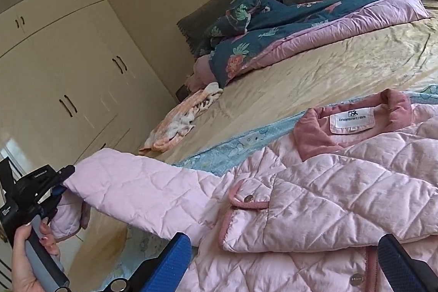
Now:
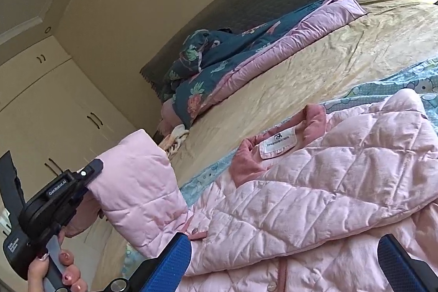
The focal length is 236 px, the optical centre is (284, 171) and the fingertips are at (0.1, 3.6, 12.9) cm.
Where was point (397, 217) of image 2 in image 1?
out of view
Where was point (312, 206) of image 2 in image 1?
[416, 195]
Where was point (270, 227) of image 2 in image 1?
[365, 211]
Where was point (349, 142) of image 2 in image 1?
out of view
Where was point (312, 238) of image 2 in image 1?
[418, 230]
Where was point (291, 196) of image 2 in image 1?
[387, 180]
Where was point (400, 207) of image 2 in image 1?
out of view
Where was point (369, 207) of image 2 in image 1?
out of view
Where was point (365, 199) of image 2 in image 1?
out of view
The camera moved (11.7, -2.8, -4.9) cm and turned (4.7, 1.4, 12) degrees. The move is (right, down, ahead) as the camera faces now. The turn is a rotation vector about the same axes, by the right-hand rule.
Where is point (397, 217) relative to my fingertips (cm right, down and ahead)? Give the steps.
Same point in image 1: out of view, so can't triangulate
Depth ≈ 22.8 cm
Right of the camera ≈ 12.1 cm
Down from the camera ≈ 5.0 cm
Offset = (right, down, depth) − fingertips = (12.1, 5.0, 22.8) − (0.1, 3.6, 12.9) = (12.0, 1.4, 9.9) cm
Between the fingers? no
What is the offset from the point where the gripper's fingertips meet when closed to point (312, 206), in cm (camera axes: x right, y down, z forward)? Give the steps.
Same point in image 1: (416, 195)
Lens distortion: too large to triangulate
Depth ≈ 28.8 cm
Right of the camera = (x − centre x) × depth / focal length = (312 − 284) × 28.8 / 236 = 3.4 cm
Down from the camera = (y − centre y) × depth / focal length = (206 − 171) × 28.8 / 236 = 4.3 cm
Offset = (right, down, depth) − fingertips = (3.4, 4.3, 28.8) − (0.1, 3.6, 12.9) = (3.3, 0.7, 15.9) cm
Between the fingers? no
